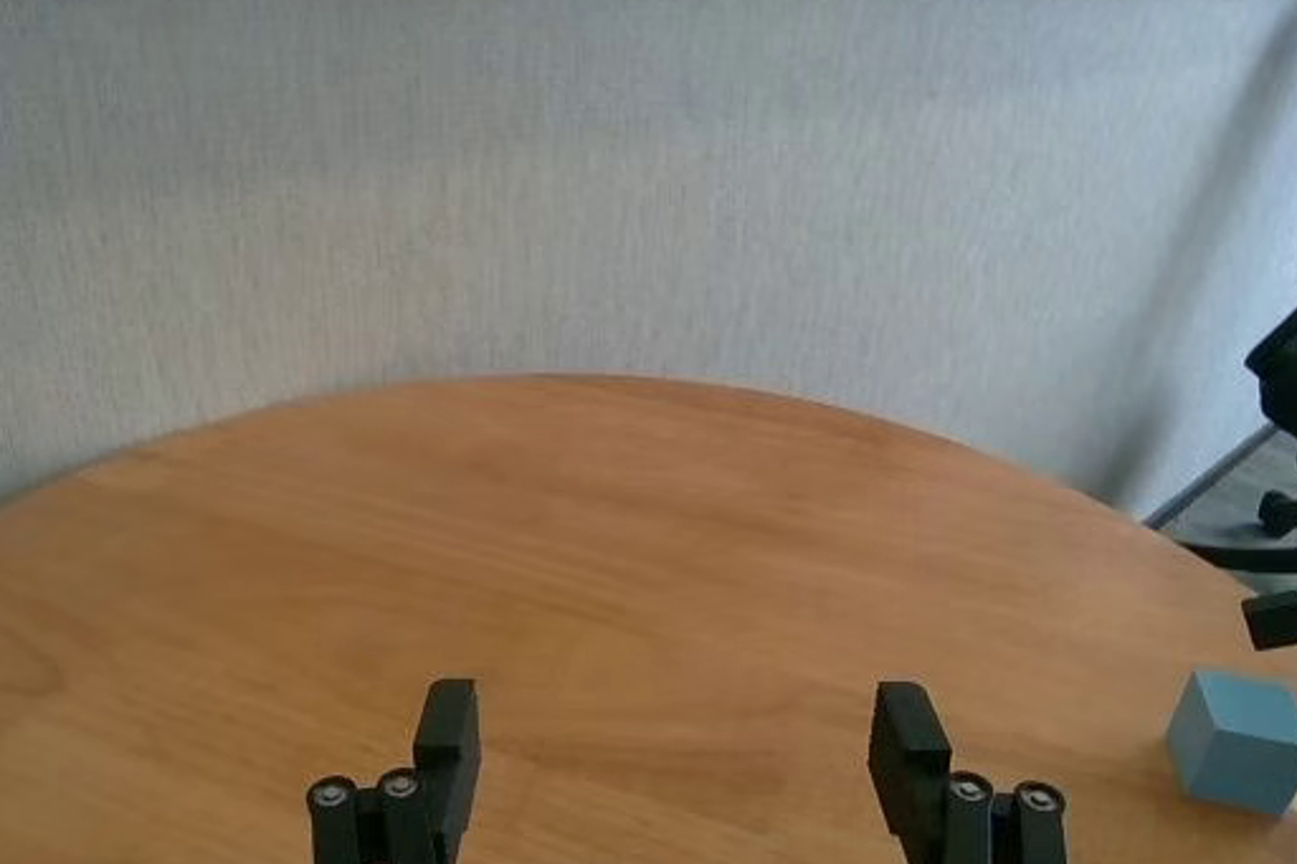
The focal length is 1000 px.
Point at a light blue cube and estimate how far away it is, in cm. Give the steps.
Position in the image: (1242, 741)
Edge pixels: (1228, 805), (1257, 679)
Span in pixels = √((1257 − 1228)² + (805 − 679)²) = 129 px
Physical span ≈ 4.2 cm
Distance = focal length × physical span / span in pixels = 1000 × 4.2 / 129 = 32.6 cm
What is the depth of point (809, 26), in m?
0.693
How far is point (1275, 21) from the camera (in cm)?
129.6
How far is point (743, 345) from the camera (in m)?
0.790
